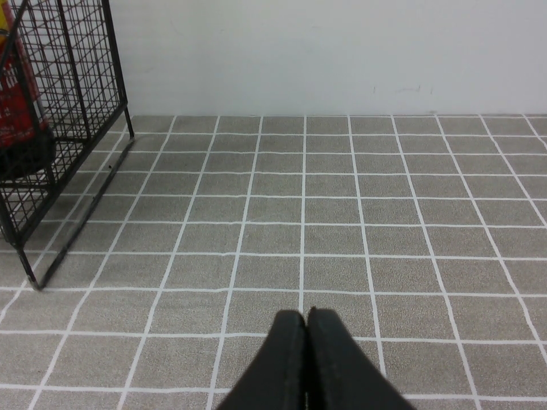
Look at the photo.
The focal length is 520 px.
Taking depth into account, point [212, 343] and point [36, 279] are 5.6 inches apart.
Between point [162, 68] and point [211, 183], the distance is 6.9 inches.
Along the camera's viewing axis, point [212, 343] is 12.6 inches out.
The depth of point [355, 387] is 3.2 inches.
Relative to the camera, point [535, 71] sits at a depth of 22.2 inches.
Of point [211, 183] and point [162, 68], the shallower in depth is point [211, 183].
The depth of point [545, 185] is 18.3 inches.
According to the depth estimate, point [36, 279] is 14.6 inches from the camera.
